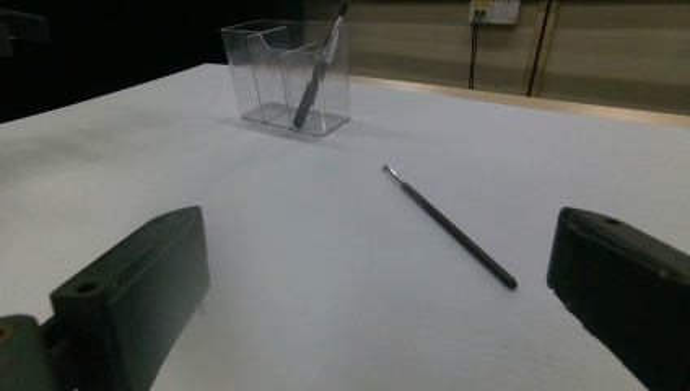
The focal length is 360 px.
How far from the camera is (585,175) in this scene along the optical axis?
0.278m

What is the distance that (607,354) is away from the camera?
0.515ft

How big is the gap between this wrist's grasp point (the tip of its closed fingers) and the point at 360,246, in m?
0.118

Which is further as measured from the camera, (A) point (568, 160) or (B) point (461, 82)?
(B) point (461, 82)

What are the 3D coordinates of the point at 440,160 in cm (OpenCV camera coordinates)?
(8.4, -3.0, 31.1)

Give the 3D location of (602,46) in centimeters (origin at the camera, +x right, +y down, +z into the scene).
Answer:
(89.0, -51.1, 120.8)

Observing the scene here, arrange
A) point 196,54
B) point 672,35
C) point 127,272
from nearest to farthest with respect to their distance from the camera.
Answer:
point 127,272
point 196,54
point 672,35

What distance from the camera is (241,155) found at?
345 mm

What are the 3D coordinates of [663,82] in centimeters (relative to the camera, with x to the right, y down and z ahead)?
(106.8, -37.7, 117.8)

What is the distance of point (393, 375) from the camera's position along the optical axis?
15.6 cm

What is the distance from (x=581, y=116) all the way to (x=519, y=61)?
1.145 metres

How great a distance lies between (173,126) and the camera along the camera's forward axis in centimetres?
42.2

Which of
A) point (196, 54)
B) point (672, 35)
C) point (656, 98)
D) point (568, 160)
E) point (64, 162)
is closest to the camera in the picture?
point (568, 160)

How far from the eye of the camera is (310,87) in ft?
1.111

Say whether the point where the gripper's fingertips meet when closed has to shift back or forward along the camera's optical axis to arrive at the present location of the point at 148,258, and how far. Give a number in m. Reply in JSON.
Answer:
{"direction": "back", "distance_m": 0.047}

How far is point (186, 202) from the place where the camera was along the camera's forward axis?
283 millimetres

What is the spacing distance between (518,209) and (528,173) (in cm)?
5.3

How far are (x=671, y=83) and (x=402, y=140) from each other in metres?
1.353

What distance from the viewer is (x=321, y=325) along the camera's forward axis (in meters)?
0.180

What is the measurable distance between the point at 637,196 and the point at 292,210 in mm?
248

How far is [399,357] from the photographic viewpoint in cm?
16.3

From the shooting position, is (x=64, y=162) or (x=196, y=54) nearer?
(x=64, y=162)

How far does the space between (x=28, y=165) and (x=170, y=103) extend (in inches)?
7.35

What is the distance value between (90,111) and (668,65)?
5.217 ft

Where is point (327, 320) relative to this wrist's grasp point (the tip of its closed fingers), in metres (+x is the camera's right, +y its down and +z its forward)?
(-0.017, 0.058, 0.070)

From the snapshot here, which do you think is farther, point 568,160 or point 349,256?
point 568,160

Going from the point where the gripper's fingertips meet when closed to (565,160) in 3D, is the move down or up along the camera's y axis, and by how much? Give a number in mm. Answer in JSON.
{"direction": "up", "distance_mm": 36}
